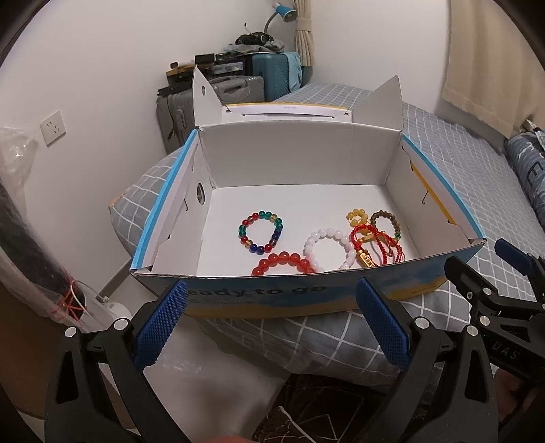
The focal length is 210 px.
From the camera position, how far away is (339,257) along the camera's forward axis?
0.865 ft

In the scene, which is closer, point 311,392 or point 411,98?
point 311,392

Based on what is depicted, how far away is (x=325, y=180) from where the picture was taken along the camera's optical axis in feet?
1.173

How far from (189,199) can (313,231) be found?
0.573ft

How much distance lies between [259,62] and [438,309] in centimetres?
110.7

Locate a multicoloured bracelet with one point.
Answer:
(261, 231)

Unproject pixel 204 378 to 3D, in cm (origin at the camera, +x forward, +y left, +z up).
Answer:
(59.8, 25.0, -57.8)

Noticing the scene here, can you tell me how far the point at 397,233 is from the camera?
0.282 m

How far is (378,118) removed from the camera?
0.352 m

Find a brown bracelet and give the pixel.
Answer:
(387,223)

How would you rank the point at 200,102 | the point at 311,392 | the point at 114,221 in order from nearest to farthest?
the point at 200,102 → the point at 311,392 → the point at 114,221

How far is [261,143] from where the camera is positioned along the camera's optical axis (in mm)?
301

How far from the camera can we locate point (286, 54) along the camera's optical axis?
881 millimetres

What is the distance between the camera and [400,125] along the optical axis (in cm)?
28.4

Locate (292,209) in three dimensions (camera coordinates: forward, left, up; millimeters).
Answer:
(324, -33, 23)

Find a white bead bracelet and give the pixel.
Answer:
(329, 247)

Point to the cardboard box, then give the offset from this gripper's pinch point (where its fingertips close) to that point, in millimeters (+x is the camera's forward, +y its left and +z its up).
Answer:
(273, 293), offset (22, -2, -18)

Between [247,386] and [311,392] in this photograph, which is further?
[247,386]

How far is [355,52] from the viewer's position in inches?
34.54

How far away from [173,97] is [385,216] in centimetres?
74.6

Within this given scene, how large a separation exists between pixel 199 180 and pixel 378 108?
1.244 ft

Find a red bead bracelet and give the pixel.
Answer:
(283, 265)
